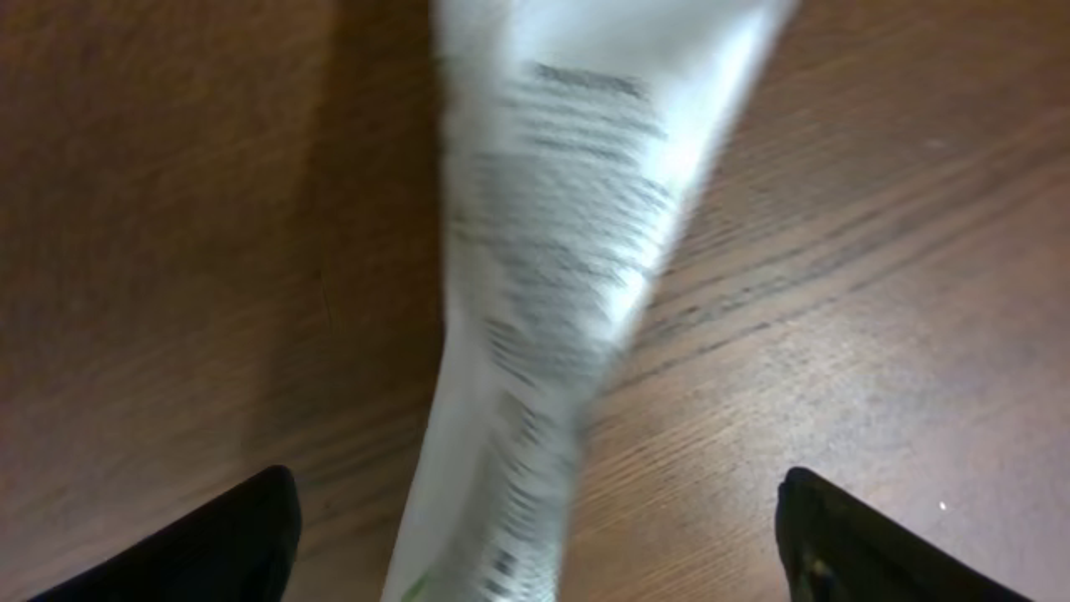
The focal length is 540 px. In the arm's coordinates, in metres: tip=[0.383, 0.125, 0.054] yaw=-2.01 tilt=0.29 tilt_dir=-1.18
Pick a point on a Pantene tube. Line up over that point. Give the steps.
Pantene tube: pixel (599, 84)
Going straight down, the gripper lands at: (489, 379)
Error right in the image ≈ 0.027 m
Error up in the image ≈ 0.077 m
Image right, in the arm's axes = (cos(yaw), sin(yaw)) = (cos(-2.01), sin(-2.01)) = (-0.425, -0.905)
Image up, in the arm's axes = (-sin(yaw), cos(yaw)) = (0.905, -0.425)
Move = error right × image right + error up × image up = 0.027 × (-0.425, -0.905) + 0.077 × (0.905, -0.425) = (0.058, -0.057) m
New position = tip + move = (0.383, 0.125) + (0.058, -0.057) = (0.441, 0.068) m
Distance to move = √(0.058² + (-0.057)²) = 0.081 m
Lined up before the move (within 0.02 m)? 0.081 ≥ 0.02, so no
